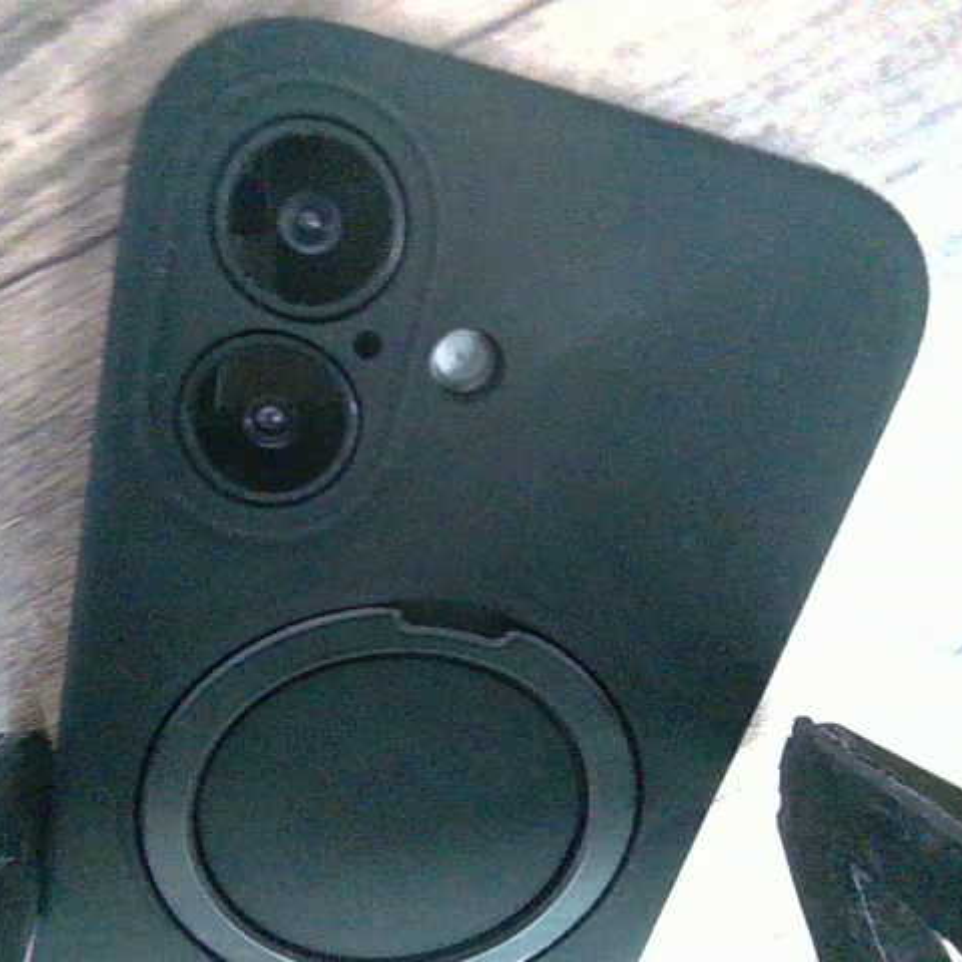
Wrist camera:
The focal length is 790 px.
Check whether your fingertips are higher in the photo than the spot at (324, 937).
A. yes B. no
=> A
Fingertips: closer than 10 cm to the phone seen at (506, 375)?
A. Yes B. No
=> A
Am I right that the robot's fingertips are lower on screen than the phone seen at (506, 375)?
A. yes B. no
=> A
